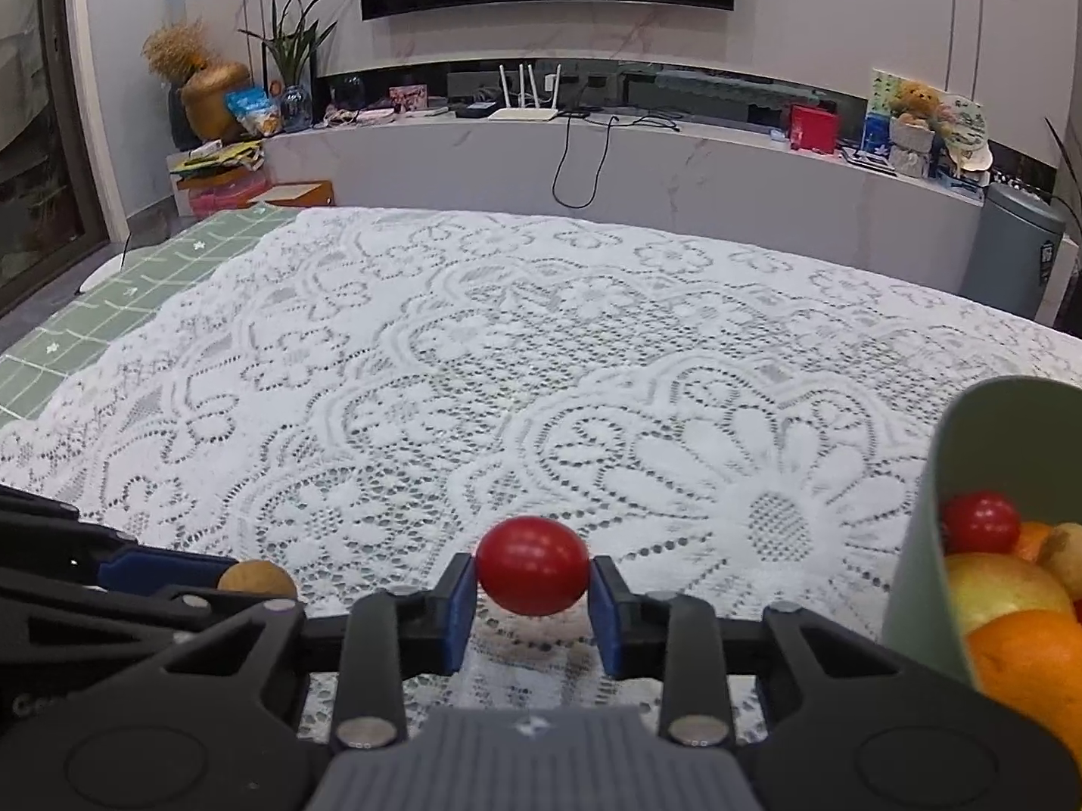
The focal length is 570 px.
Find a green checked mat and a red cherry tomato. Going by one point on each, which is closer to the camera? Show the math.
Green checked mat: pixel (112, 304), depth: about 41.2 cm
Red cherry tomato: pixel (533, 565), depth: about 13.6 cm
Depths: 13.6 < 41.2
Closer to the camera: red cherry tomato
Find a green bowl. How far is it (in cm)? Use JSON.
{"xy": [921, 576], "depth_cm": 10.3}
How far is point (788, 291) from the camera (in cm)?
37.5
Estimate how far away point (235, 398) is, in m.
0.286
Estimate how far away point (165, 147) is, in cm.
204.0
